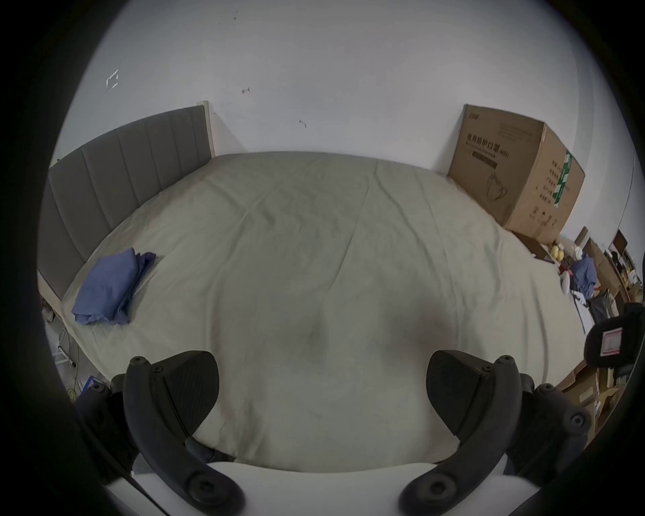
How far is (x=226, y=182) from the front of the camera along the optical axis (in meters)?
0.604

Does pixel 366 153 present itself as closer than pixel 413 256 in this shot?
No

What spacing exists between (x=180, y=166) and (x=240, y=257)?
0.797 metres

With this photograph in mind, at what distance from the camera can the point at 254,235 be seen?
38.1cm

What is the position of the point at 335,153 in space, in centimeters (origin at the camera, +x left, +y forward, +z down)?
(-6.9, 97.2, -59.7)

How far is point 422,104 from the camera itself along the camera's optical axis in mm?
713

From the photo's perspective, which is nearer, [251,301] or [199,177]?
[251,301]

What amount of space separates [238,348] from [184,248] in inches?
10.53

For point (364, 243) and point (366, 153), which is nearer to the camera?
point (364, 243)

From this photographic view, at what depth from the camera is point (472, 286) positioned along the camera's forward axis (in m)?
0.308

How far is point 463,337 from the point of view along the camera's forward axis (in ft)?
0.765

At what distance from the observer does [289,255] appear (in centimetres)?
34.2

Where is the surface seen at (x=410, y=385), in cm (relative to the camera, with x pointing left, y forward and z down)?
(-10.9, 18.9, 15.9)

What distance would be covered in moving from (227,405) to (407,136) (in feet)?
4.107

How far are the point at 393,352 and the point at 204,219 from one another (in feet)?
1.631

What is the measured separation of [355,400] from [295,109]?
116.8 centimetres

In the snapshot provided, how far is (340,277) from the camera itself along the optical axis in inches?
12.28

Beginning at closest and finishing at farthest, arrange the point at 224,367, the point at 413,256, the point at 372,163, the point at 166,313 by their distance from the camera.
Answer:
the point at 224,367
the point at 166,313
the point at 413,256
the point at 372,163

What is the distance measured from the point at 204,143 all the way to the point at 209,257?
948mm

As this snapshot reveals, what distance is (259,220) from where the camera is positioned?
41.8 centimetres

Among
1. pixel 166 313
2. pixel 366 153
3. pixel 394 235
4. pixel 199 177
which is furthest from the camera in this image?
pixel 366 153

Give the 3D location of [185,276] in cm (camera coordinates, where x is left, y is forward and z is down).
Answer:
(25.0, 28.8, 3.3)

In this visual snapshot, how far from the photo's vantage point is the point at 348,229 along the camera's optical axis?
41.1cm
